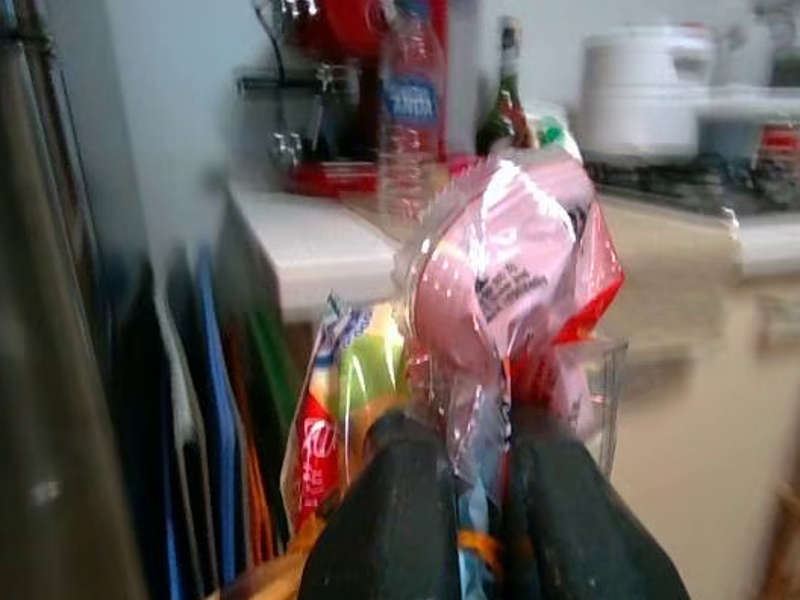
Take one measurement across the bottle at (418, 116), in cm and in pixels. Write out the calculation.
True size ~ 6.3 cm
Edge pixels: (379, 114), (440, 118)
Size in pixels = sqrt((440 - 379)**2 + (118 - 114)**2) = 61 px
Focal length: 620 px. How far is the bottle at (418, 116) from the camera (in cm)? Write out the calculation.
Distance from the camera = focal length * true size / size in pixels = 620 * 6.3 / 61 = 64.0 cm
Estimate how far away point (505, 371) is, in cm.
8.5
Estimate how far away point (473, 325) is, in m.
0.085
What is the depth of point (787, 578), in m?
0.897
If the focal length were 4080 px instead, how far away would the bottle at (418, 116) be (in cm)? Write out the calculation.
Distance from the camera = focal length * true size / size in pixels = 4080 * 6.3 / 61 = 421.4 cm
